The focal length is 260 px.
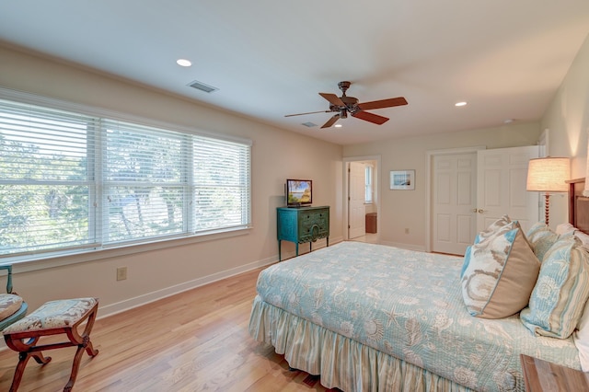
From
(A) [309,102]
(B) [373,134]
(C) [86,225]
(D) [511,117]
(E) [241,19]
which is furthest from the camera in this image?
(B) [373,134]

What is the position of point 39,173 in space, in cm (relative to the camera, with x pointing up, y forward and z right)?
(19, 222, -220)

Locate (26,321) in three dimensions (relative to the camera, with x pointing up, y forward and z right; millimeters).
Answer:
(-775, 1590, -1656)

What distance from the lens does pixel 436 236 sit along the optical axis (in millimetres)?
5184

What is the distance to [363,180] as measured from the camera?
7.05 metres

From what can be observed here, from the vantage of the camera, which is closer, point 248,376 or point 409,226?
point 248,376

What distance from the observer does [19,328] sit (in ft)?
5.09

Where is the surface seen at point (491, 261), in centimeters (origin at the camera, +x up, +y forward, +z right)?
(-35, 136, 104)

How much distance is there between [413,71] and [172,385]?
3.19 m

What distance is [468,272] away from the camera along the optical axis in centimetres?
148

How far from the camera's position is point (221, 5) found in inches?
63.2

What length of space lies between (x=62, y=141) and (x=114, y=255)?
1176mm

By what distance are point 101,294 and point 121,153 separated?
4.74 feet

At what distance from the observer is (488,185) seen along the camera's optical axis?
4430 mm

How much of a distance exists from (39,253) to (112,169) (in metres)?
0.94

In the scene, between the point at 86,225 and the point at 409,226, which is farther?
the point at 409,226

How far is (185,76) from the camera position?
2568mm

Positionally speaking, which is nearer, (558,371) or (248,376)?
(558,371)

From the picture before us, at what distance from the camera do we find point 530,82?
8.79 ft

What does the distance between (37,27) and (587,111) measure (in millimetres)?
4073

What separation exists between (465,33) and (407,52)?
0.40 meters

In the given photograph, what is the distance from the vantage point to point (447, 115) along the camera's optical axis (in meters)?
3.83

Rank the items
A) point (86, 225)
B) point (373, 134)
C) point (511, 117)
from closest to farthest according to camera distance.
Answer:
point (86, 225) < point (511, 117) < point (373, 134)
